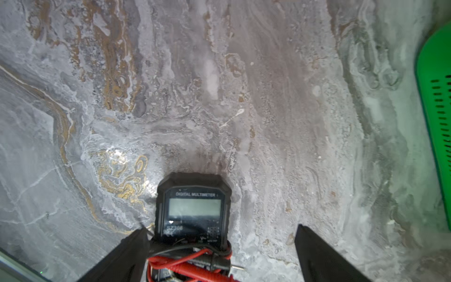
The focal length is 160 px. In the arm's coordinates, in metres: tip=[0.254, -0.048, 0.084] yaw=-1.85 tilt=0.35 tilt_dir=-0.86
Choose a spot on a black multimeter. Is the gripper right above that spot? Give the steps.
Black multimeter: at (193, 198)
Going straight down, the gripper lands at: (211, 196)
Offset right in the picture ≈ -0.016 m
Offset up in the picture ≈ 0.001 m
Picture right, in the arm's axes = (cos(yaw), sin(yaw)) = (cos(-1.85), sin(-1.85)) = (-0.276, -0.961)
Picture up, in the arm's axes = (-sin(yaw), cos(yaw)) = (0.961, -0.276)
Move = offset right * picture right + offset up * picture up = -0.016 * (-0.276, -0.961) + 0.001 * (0.961, -0.276) = (0.005, 0.015) m
Goal = tip + move = (0.254, -0.048) + (0.005, 0.015) = (0.259, -0.033) m
Length of the move = sqrt(0.005^2 + 0.015^2) = 0.016 m
Lined up (within 0.02 m)? 0.016 < 0.02, so yes
